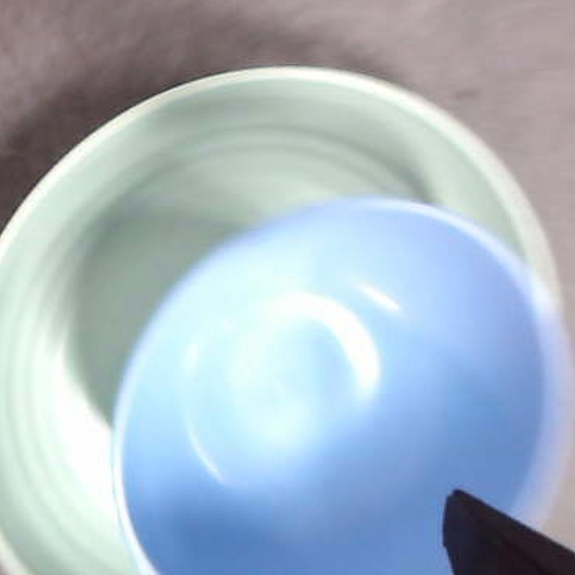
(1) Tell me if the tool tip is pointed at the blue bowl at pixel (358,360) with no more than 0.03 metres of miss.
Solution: No
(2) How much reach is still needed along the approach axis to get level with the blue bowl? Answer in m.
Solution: 0.130 metres more.
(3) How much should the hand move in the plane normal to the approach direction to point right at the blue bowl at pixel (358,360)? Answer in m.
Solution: Move the gripper 0.061 metres right and 0.023 metres down.
